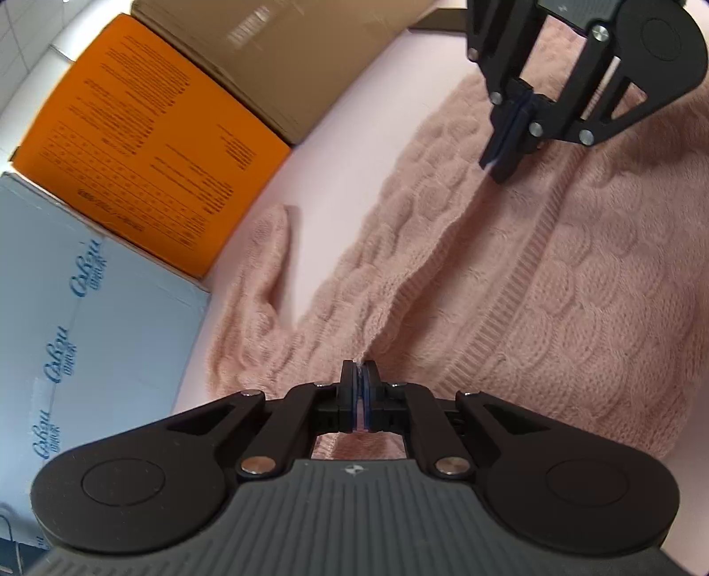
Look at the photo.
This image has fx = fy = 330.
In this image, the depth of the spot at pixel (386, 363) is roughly 16 cm.
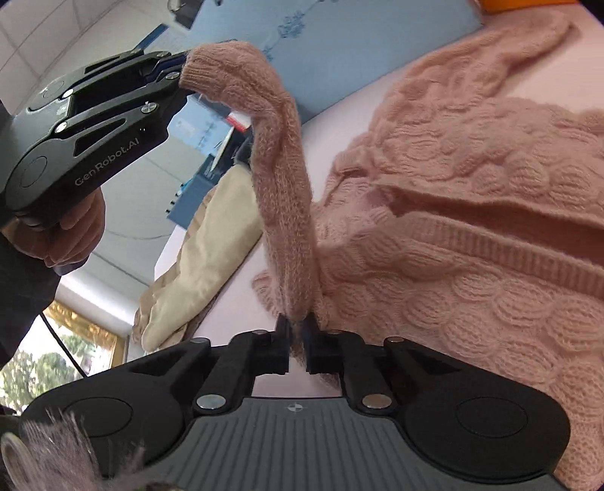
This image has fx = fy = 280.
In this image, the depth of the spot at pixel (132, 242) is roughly 213 cm.
